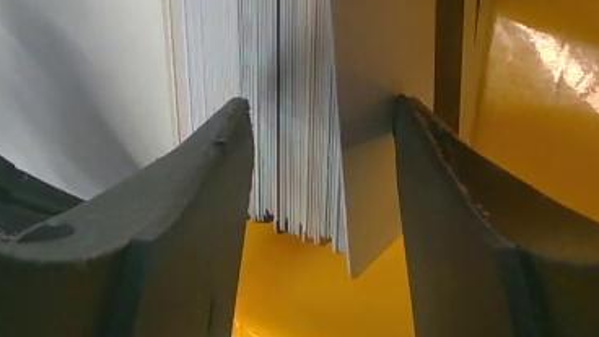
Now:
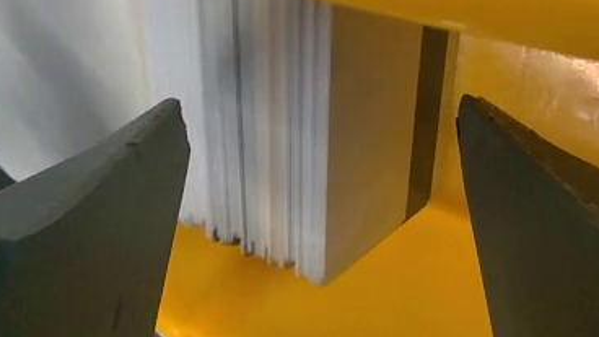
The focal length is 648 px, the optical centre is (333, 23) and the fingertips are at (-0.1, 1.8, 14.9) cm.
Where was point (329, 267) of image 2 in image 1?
[355, 249]
